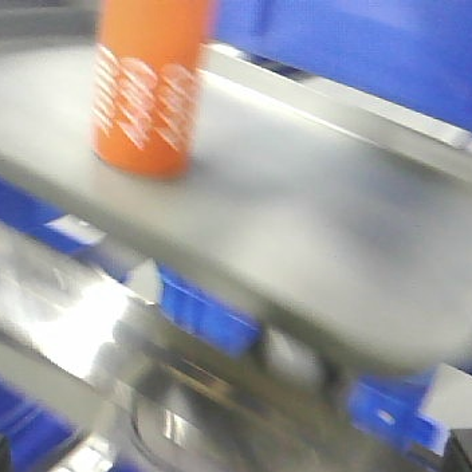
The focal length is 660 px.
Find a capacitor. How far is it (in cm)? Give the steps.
Position in the image: (150, 82)
Opposite edges: (96, 83), (197, 90)
Span in pixels = sqrt((197 - 96)^2 + (90 - 83)^2) = 101 px
Physical span ≈ 4.5 cm
Depth = focal length * physical span / span in pixels = 660 * 4.5 / 101 = 29.4 cm
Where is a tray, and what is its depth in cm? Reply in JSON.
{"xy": [364, 227], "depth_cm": 33.3}
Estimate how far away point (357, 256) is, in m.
0.30
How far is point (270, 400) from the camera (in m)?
0.23
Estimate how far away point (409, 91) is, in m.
0.54
